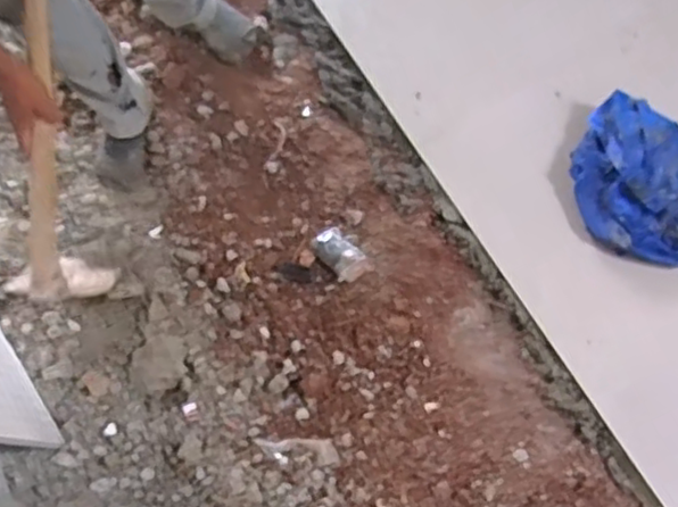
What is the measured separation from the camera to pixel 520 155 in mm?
1458

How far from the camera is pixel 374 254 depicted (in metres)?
1.434

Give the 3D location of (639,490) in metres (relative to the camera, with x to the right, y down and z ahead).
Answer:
(0.516, 0.406, 1.197)

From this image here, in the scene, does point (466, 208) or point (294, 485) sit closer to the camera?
point (294, 485)

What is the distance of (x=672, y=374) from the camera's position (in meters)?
1.227

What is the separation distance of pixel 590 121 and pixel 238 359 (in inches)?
32.18

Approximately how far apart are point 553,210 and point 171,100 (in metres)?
0.815

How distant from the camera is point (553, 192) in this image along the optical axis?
1418mm

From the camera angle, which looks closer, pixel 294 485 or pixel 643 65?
pixel 294 485

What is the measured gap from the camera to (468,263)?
1.398 meters

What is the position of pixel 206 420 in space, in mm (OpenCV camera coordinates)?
(-237, 303, 1351)

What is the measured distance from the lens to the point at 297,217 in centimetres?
148.6

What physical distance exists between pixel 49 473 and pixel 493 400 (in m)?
0.787

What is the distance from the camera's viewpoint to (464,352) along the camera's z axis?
4.402 ft

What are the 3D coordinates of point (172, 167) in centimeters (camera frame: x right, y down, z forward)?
(-32.6, -16.7, 154.0)

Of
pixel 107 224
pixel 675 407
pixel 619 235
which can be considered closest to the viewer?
pixel 675 407

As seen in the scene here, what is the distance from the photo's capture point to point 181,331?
1.408m

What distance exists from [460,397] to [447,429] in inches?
2.46

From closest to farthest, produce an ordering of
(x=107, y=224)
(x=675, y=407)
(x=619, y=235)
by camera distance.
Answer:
(x=675, y=407) → (x=619, y=235) → (x=107, y=224)

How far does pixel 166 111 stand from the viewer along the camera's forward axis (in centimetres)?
160.3

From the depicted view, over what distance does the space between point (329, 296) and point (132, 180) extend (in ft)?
1.509

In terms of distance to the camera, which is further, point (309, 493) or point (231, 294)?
point (231, 294)

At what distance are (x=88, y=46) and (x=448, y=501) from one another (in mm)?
1040
